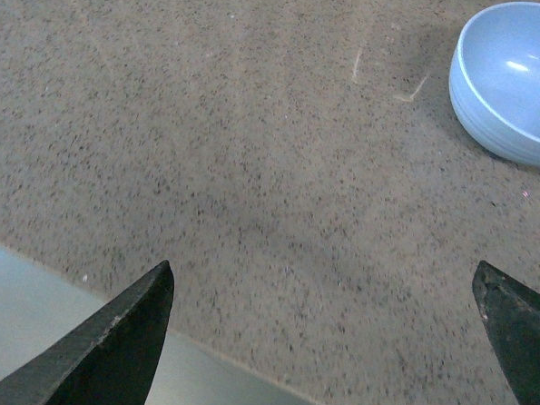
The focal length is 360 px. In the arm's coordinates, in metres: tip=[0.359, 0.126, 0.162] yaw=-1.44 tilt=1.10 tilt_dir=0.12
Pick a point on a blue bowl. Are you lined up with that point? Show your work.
Blue bowl: at (513, 74)
Spot straight below the gripper: (286, 355)
Offset right in the image ≈ 0.186 m
Offset up in the image ≈ 0.218 m
Image right, in the arm's axes = (cos(yaw), sin(yaw)) = (cos(-1.44), sin(-1.44)) = (0.130, -0.991)
Image up, in the arm's axes = (-sin(yaw), cos(yaw)) = (0.991, 0.130)
Move = offset right * image right + offset up * image up = 0.186 * (0.130, -0.991) + 0.218 * (0.991, 0.130) = (0.240, -0.156) m
Target = tip + move = (0.359, 0.126) + (0.240, -0.156) = (0.599, -0.030) m
Length of the move = sqrt(0.240^2 + (-0.156)^2) = 0.286 m
Lined up (within 0.02 m)? 0.286 >= 0.02, so no
